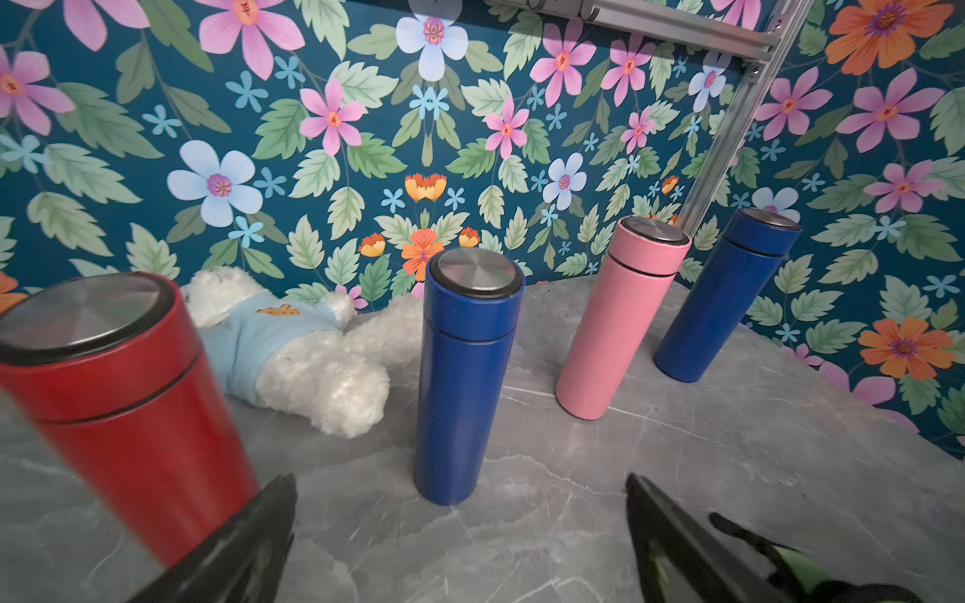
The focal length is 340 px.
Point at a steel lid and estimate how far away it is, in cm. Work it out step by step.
Pixel: (477, 273)
Edges: (432, 261), (521, 285)
Apparent span = √((521 - 432)² + (285 - 261)²) = 92 px
Physical span ≈ 5.7 cm
Depth = focal length · physical span / apparent span = 340 · 5.7 / 92 = 21.1 cm
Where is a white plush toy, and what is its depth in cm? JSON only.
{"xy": [283, 357], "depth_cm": 30.9}
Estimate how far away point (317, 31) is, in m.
0.351
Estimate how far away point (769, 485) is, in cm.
37.5
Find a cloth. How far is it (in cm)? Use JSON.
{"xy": [266, 321], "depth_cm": 33.5}
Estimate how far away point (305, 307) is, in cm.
38.7
